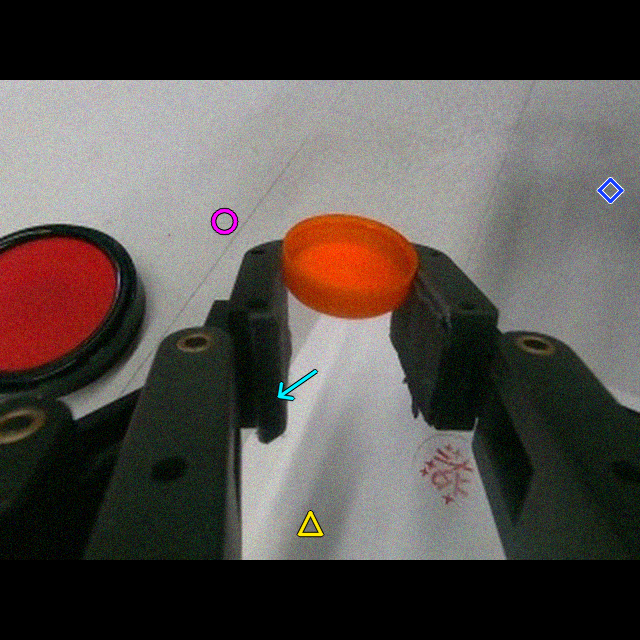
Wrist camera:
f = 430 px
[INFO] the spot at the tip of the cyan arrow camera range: 0.08 metres
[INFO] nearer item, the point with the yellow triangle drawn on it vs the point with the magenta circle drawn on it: The point with the yellow triangle drawn on it
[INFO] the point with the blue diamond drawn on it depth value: 0.20 metres
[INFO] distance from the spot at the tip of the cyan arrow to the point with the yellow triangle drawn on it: 0.06 metres
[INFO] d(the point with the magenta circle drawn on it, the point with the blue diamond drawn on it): 0.18 metres
